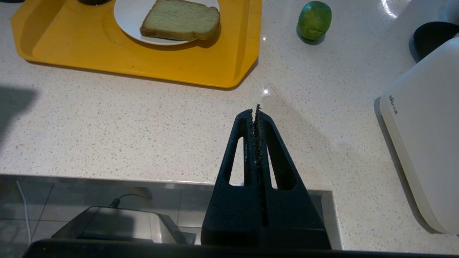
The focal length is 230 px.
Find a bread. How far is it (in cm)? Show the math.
Location: (180, 20)
Edges: (146, 16), (219, 24)
Apparent span = sqrt((219 - 146)**2 + (24 - 16)**2) = 73 px
Physical span ~ 13.7 cm
Depth = focal length * physical span / apparent span = 230 * 13.7 / 73 = 43.2 cm
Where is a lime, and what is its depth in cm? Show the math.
Location: (314, 20)
Edges: (299, 16), (330, 24)
Apparent span = sqrt((330 - 299)**2 + (24 - 16)**2) = 32 px
Physical span ~ 6.1 cm
Depth = focal length * physical span / apparent span = 230 * 6.1 / 32 = 43.8 cm
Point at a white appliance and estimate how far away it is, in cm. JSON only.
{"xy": [420, 99], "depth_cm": 31.9}
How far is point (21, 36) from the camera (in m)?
0.385
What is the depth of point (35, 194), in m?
1.073
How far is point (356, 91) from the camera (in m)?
0.433
